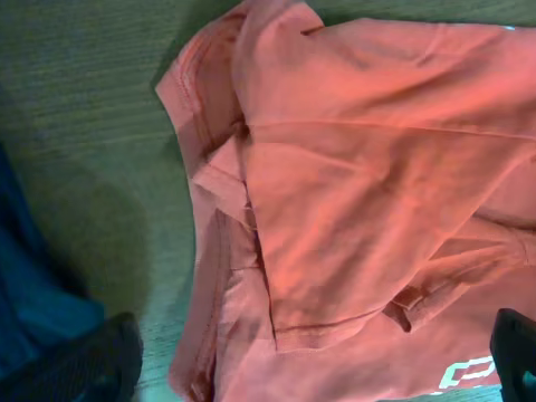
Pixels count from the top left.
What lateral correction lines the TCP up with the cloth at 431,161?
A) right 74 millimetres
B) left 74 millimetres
A) right 74 millimetres
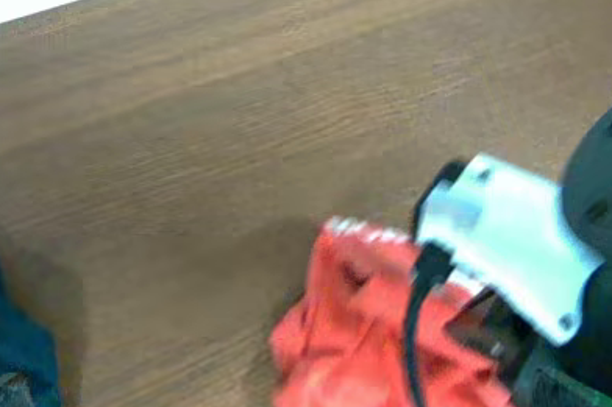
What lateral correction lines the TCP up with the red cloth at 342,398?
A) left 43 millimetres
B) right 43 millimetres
B) right 43 millimetres
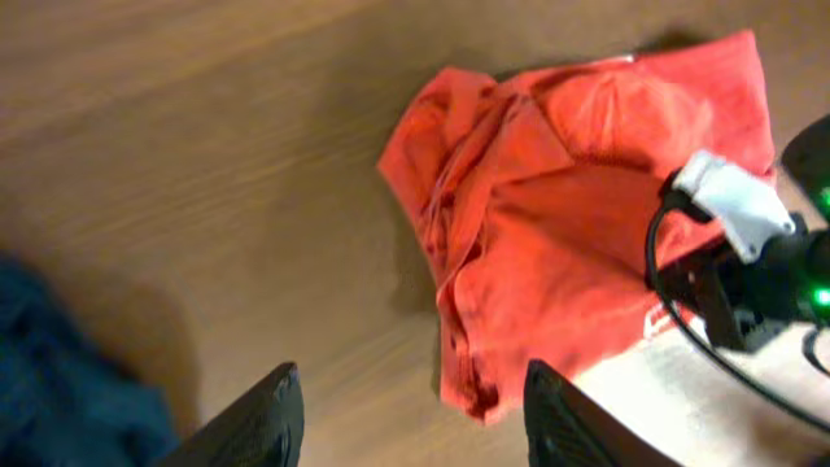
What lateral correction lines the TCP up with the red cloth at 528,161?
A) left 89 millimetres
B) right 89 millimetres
B) right 89 millimetres
